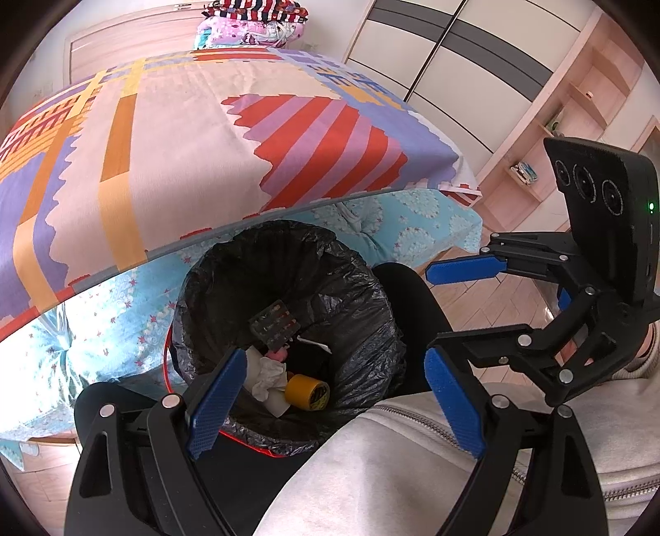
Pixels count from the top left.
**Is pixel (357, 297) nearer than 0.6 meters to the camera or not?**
yes

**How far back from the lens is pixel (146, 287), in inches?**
It's 12 inches away.

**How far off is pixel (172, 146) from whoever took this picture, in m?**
It's 0.15 meters away.

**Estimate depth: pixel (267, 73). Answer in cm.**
Its depth is about 28 centimeters.

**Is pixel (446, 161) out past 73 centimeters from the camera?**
no

